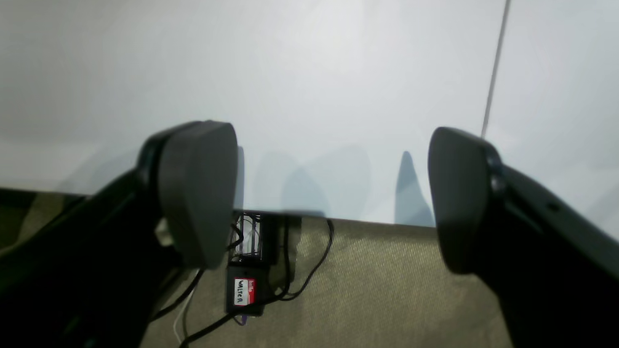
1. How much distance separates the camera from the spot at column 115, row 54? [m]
0.126m
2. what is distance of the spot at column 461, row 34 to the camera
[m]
0.125m
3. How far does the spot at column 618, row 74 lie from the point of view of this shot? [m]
0.127m
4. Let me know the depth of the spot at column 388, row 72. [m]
0.127m
